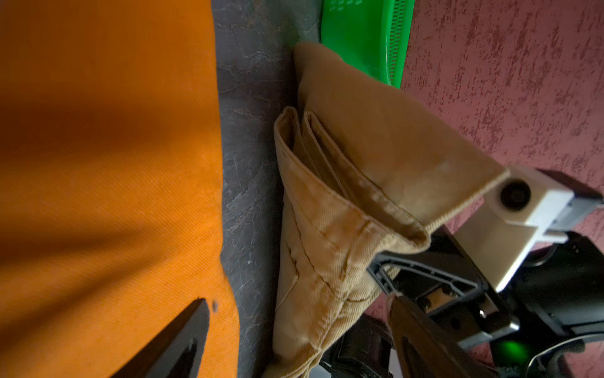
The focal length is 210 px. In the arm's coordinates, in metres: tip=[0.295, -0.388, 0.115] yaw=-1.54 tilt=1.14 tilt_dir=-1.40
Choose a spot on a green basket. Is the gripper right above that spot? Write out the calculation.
Green basket: at (366, 28)
Where the gripper would land: (190, 261)
Error right in the picture ≈ 0.238 m
Error up in the picture ≈ 0.164 m
Picture right, in the arm's axes = (cos(yaw), sin(yaw)) = (cos(-1.54), sin(-1.54)) = (0.031, -1.000)
Picture up, in the arm's axes = (-sin(yaw), cos(yaw)) = (1.000, 0.031)
Move = error right * picture right + error up * picture up = 0.238 * (0.031, -1.000) + 0.164 * (1.000, 0.031) = (0.171, -0.233) m
New position = tip + move = (0.295, -0.388) + (0.171, -0.233) = (0.466, -0.621) m
Distance to move = sqrt(0.171^2 + (-0.233)^2) = 0.289 m
Lined up (within 0.02 m)? 0.289 >= 0.02, so no
